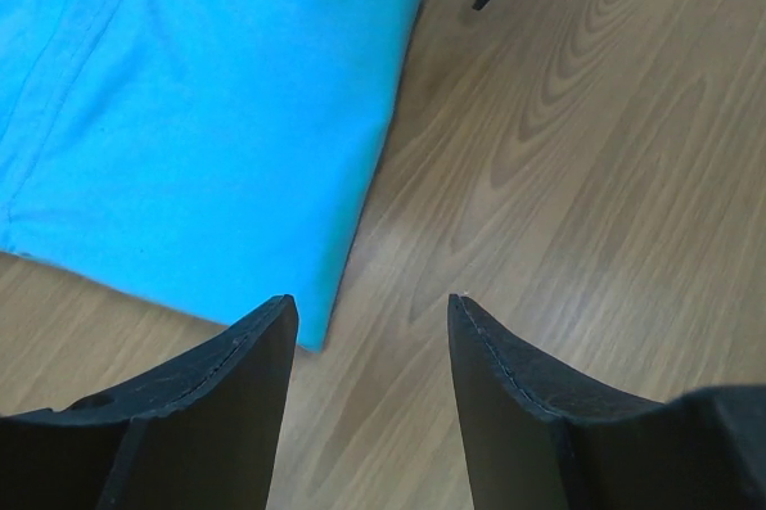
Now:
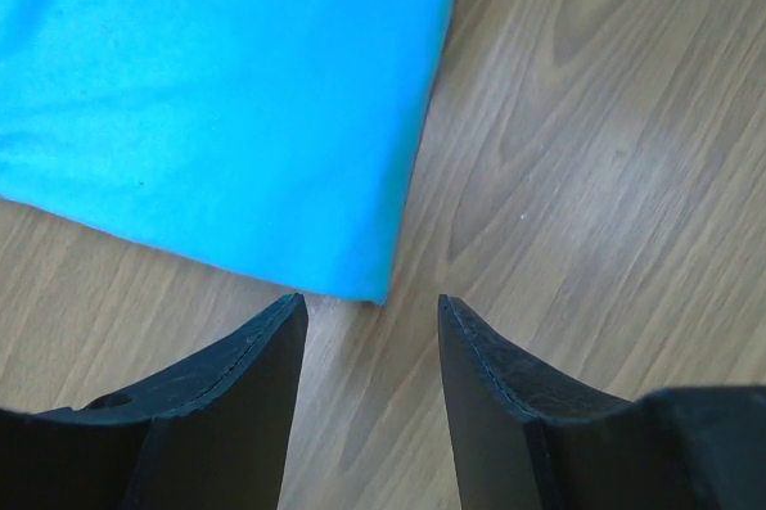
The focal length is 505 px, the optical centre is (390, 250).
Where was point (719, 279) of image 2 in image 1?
[610, 349]
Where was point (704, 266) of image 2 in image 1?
[599, 338]
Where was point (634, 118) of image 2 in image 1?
[546, 229]
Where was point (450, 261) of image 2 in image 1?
[410, 322]
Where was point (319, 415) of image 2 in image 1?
[295, 443]
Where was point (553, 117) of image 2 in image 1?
[489, 224]
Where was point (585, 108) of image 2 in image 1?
[512, 219]
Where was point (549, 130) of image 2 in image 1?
[487, 232]
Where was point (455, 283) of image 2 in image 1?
[413, 340]
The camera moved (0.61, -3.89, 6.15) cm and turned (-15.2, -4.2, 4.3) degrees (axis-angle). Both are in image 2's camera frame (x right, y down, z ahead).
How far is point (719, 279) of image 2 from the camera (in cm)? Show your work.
Match in image 1: (610, 349)
Lens distortion: small
With the camera's turn undone = (610, 349) rotated by (15.2, 4.2, -4.3) degrees = (655, 196)
Shift in y = 196 - 279 = -83 px
Pixels from centre = 196 - 250 = -54 px
Depth = (focal length · move down - pixels from centre · move ahead) / shift = (505 · (-3.89) - (-54) · 6.15) / (-83) = (-1964.45 - (-332.1)) / (-83) = -1632.35 / (-83) = 19.7 cm
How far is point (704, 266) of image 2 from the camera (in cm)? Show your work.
Match in image 1: (599, 338)
Lens distortion: small
With the camera's turn undone = (599, 338) rotated by (15.2, 4.2, -4.3) degrees = (643, 186)
Shift in y = 186 - 266 = -80 px
Pixels from centre = 186 - 250 = -64 px
Depth = (focal length · move down - pixels from centre · move ahead) / shift = (505 · (-3.89) - (-64) · 6.15) / (-80) = (-1964.45 - (-393.6)) / (-80) = -1570.85 / (-80) = 19.6 cm
